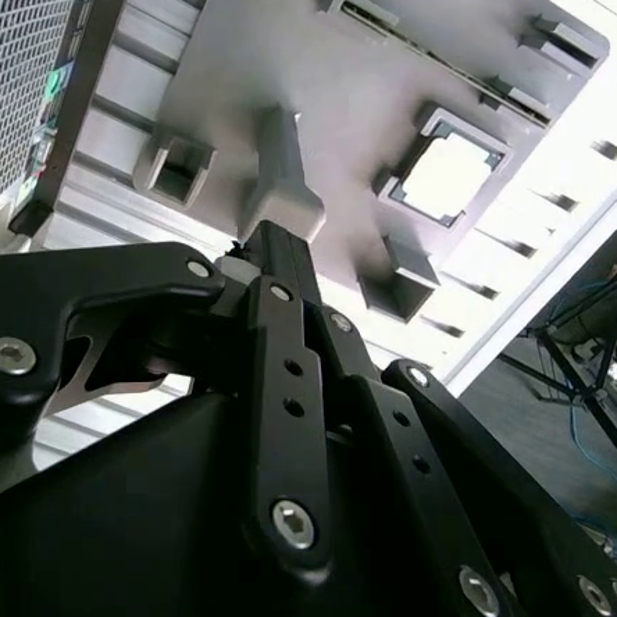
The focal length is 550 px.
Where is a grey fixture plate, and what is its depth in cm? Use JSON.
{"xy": [263, 49], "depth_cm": 31.7}
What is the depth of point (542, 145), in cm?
34.5
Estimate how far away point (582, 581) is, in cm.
7.7
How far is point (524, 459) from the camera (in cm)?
164.5
